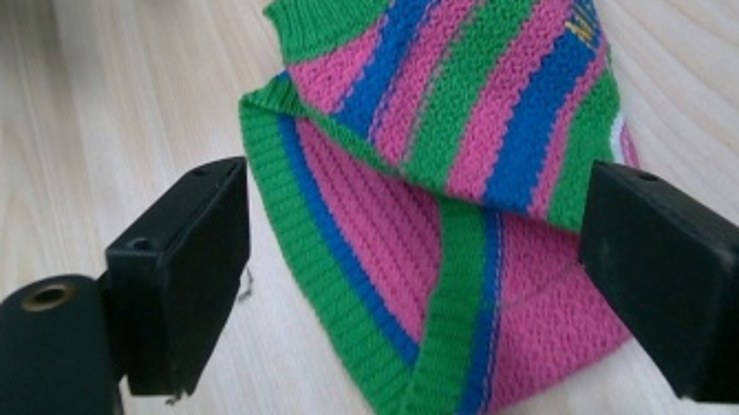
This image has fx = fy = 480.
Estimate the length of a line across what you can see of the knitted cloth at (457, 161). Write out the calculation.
True size ≈ 13.4 cm
Edges: (273, 224), (618, 108)
Apparent size = √((618 − 273)² + (224 − 108)²) = 364 px
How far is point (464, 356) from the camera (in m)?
0.15
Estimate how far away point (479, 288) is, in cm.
16.0
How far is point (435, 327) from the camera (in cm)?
15.8
